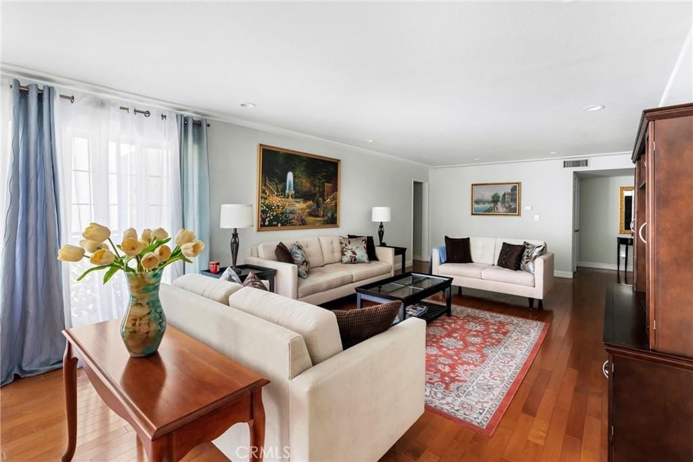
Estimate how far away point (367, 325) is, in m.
1.63
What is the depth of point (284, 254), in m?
4.05
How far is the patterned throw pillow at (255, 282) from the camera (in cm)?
229.3
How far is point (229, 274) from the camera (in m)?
2.55
